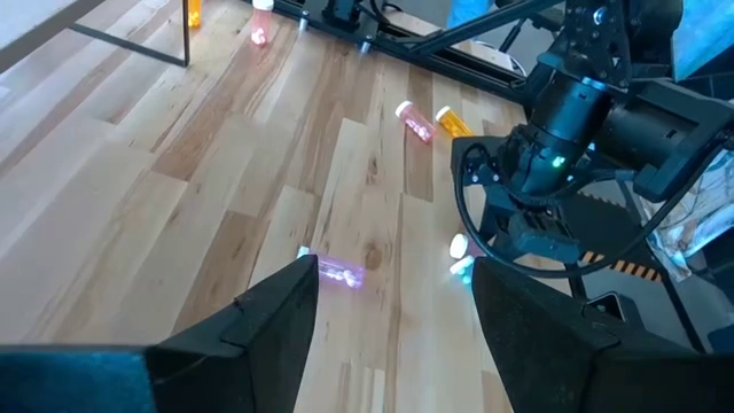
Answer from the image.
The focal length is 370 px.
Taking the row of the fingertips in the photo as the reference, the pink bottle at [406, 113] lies above it.
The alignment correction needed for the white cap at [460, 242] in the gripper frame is 0.091 m right and 0.121 m down.
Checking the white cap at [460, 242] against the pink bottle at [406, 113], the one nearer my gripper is the white cap.
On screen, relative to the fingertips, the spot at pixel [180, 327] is lower.
